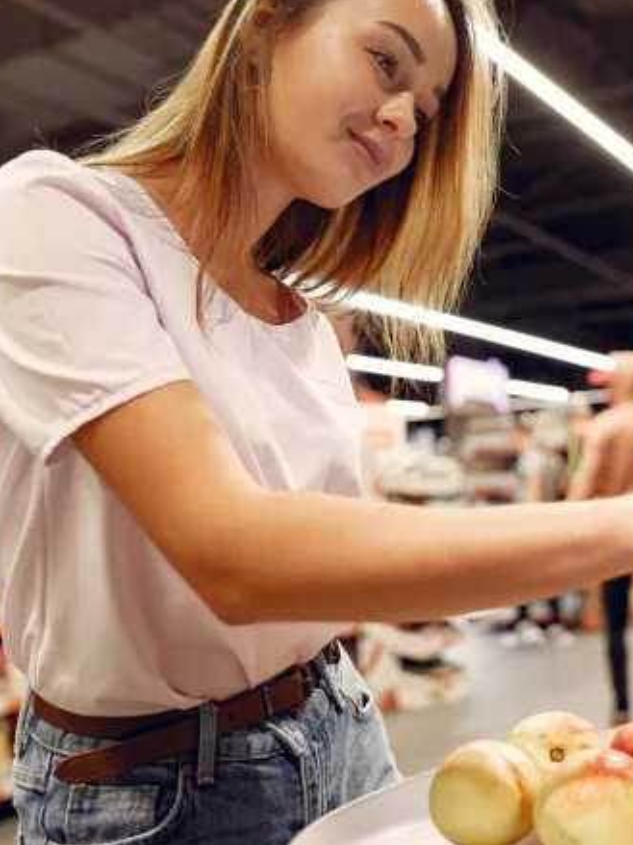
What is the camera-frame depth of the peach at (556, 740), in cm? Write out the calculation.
Opposite edges: (506, 737), (605, 744)
Physical size across the view ~ 9.4 cm
Apparent size = sqrt((605 - 506)**2 + (744 - 737)**2) = 99 px
Focal length ~ 1000 px
Distance from the camera = focal length * physical size / apparent size = 1000 * 9.4 / 99 = 94.9 cm
